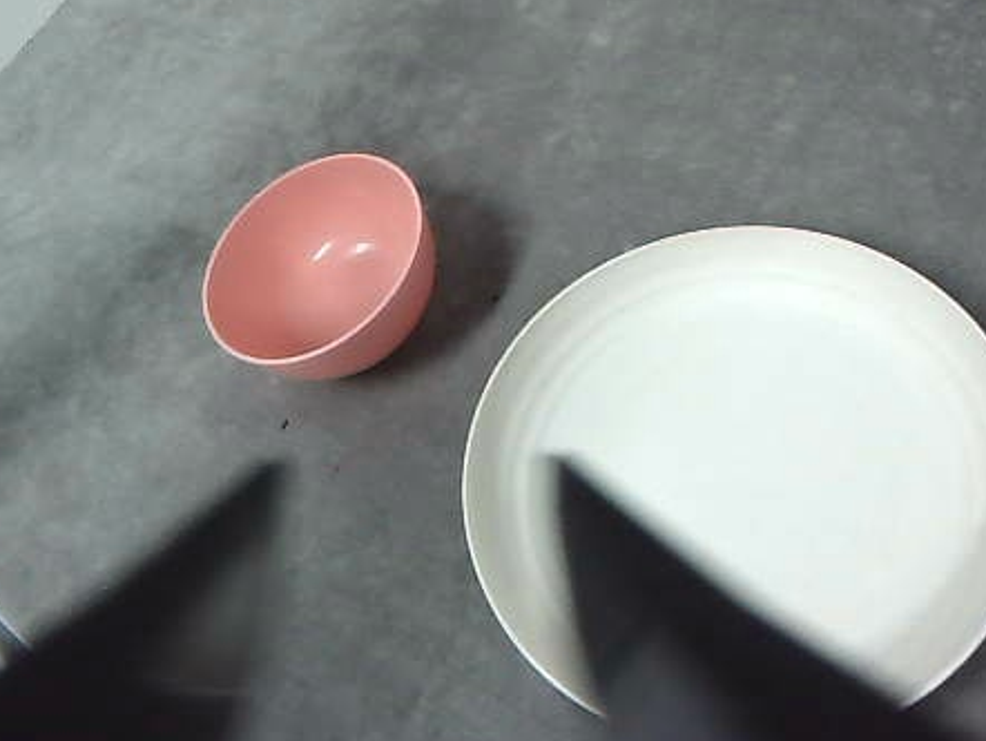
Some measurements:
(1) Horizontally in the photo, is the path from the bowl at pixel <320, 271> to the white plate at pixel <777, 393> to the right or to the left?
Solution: right
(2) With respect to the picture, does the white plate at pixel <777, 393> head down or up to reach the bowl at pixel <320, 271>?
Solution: up
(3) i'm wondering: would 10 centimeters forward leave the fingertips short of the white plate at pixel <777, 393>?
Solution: yes
